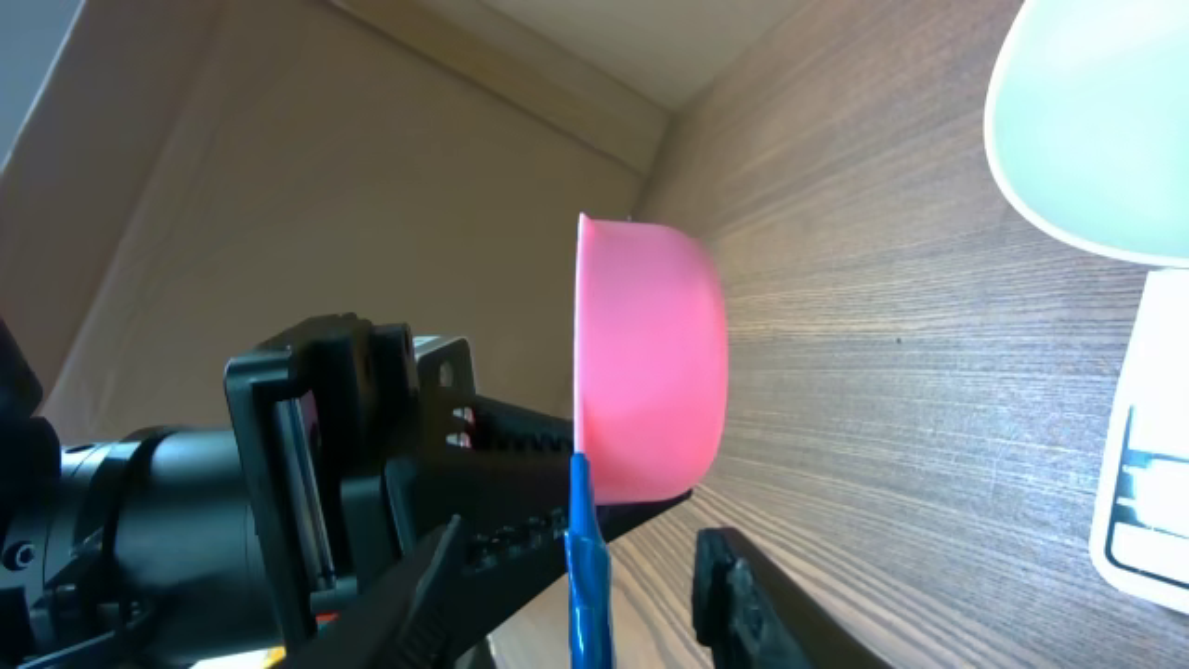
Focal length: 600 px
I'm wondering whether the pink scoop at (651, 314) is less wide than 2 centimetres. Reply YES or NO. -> NO
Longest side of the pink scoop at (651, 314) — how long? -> About 6.2 centimetres
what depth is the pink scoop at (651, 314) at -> About 12.5 centimetres
